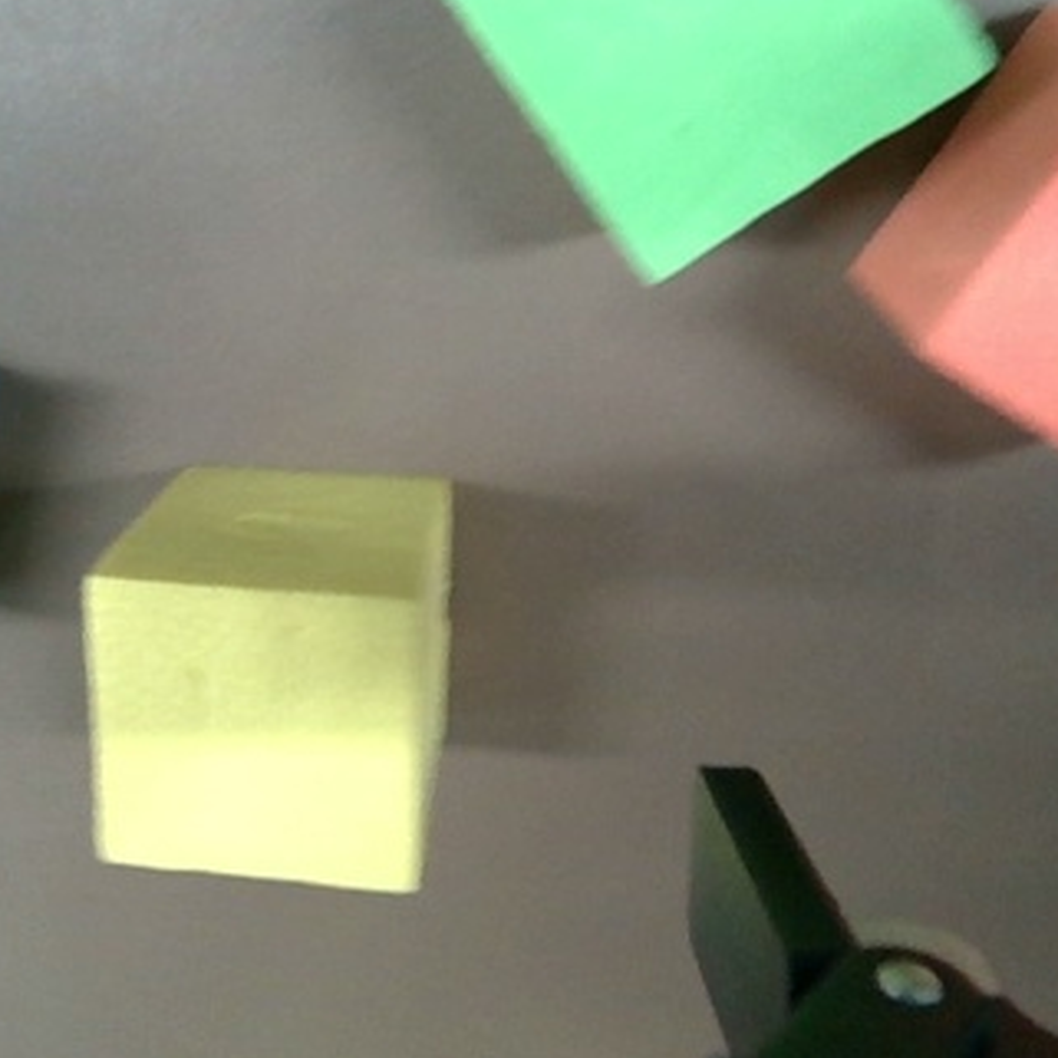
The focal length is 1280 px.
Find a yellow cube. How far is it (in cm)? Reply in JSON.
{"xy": [268, 614], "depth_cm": 22.2}
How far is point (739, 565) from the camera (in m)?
0.274
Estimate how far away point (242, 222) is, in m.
0.269
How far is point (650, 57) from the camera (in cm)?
19.3
